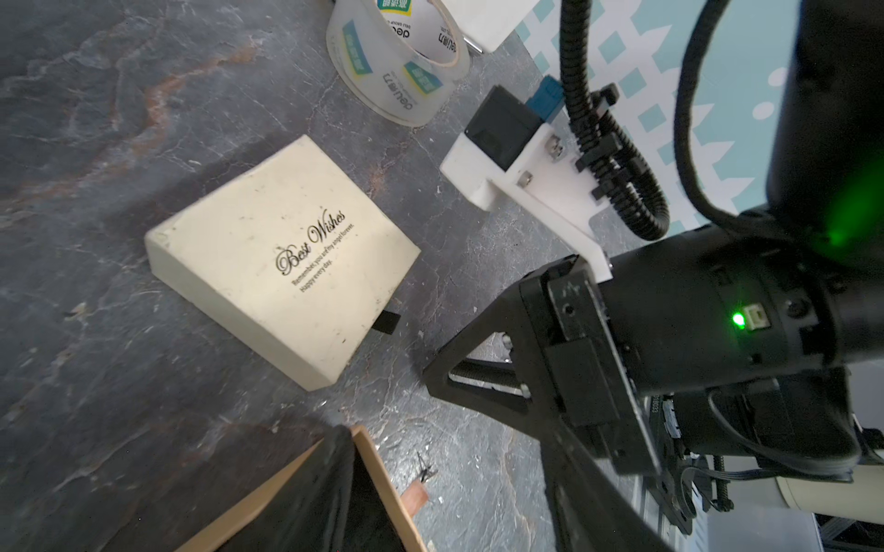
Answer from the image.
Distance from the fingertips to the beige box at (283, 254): 9cm.
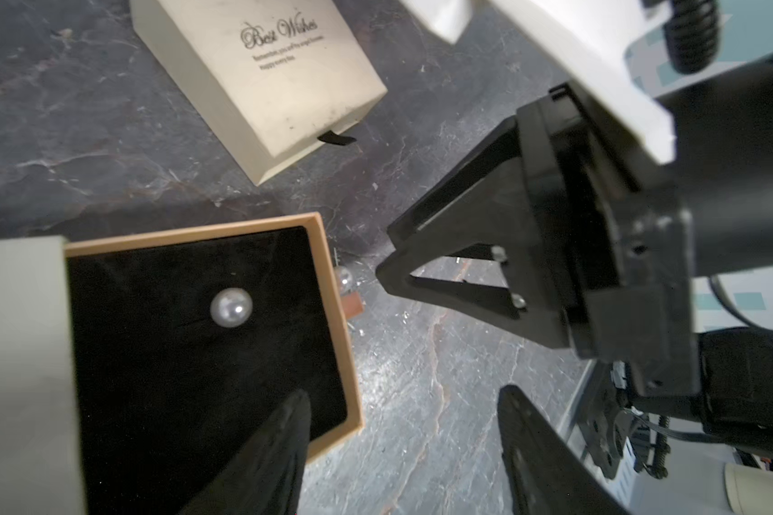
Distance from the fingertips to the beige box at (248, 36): 15cm.
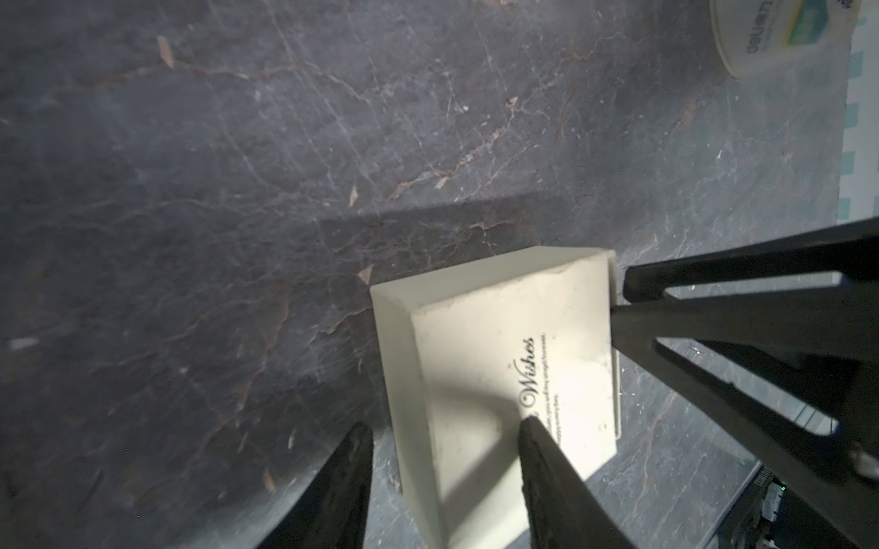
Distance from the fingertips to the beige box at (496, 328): 4cm.
